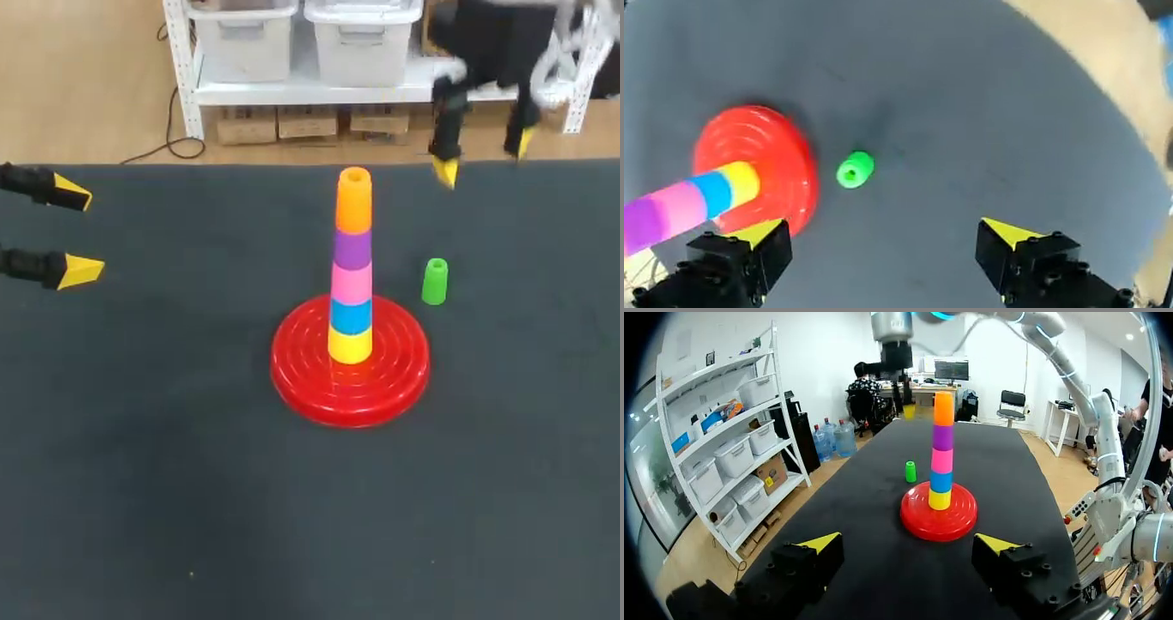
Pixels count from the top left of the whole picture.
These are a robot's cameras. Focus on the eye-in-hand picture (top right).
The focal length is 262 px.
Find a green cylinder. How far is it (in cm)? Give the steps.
Pixel: (854, 170)
Endpoints: (844, 159), (866, 181)
Size in the image = sqrt((866 - 844)^2 + (181 - 159)^2) = 31 px
True size: about 2.7 cm
Depth = focal length * true size / size in the image = 262 * 2.7 / 31 = 22.8 cm
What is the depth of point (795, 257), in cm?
28.7
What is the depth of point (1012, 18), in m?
0.259
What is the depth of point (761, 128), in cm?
25.8
